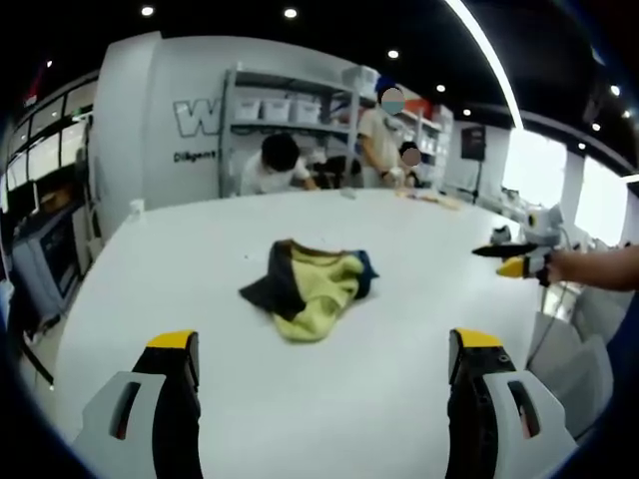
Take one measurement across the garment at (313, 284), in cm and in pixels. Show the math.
Actual size ≈ 17.6 cm
Endpoints: (273, 244), (340, 311)
Apparent size = √((340 − 273)² + (311 − 244)²) = 95 px
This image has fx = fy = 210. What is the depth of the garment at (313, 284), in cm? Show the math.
Depth = focal length × actual size ÷ apparent size = 210 × 17.6 ÷ 95 = 38.9 cm
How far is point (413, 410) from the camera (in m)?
0.192
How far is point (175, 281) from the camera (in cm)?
37.6
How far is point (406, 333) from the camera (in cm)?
32.7
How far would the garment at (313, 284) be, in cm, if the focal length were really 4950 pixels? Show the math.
Depth = focal length × actual size ÷ apparent size = 4950 × 17.6 ÷ 95 = 917.1 cm
